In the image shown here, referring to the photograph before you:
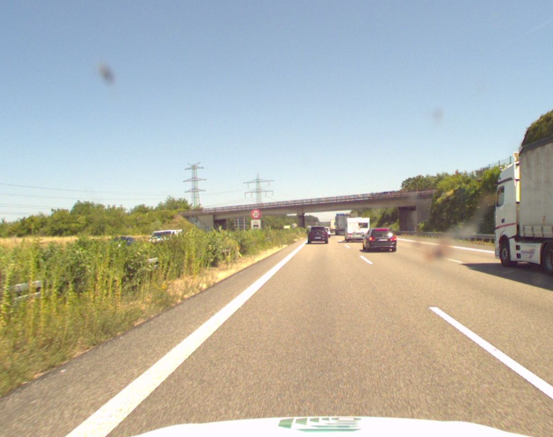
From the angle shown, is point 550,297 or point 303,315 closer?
point 303,315

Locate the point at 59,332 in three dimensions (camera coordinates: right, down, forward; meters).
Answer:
(-2.88, 1.52, 7.09)

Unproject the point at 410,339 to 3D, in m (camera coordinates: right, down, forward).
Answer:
(1.81, 1.60, 6.69)

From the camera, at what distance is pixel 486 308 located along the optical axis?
8.95 metres

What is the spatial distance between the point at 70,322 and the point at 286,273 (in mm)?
10387

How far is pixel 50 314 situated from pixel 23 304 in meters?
0.36

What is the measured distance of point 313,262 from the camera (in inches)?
881

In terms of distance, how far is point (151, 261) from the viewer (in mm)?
14043

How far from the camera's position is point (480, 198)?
169 ft

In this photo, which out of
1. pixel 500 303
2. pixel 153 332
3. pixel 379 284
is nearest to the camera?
pixel 153 332

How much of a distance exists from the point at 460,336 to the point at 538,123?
52338mm

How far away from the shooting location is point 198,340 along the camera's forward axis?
707 cm

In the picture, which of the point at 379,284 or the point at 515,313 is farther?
the point at 379,284

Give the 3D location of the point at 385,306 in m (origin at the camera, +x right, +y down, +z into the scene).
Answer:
(2.10, 1.65, 9.53)

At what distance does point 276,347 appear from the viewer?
6.60 m

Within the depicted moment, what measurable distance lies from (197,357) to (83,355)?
141cm

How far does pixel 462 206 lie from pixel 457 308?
52909 mm

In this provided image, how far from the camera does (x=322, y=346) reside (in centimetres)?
645

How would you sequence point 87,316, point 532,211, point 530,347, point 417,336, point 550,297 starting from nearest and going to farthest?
point 530,347, point 417,336, point 87,316, point 550,297, point 532,211

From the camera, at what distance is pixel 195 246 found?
17.1m

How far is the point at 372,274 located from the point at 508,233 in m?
5.67

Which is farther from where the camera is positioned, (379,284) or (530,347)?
(379,284)

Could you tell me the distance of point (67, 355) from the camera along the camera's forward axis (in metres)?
6.26
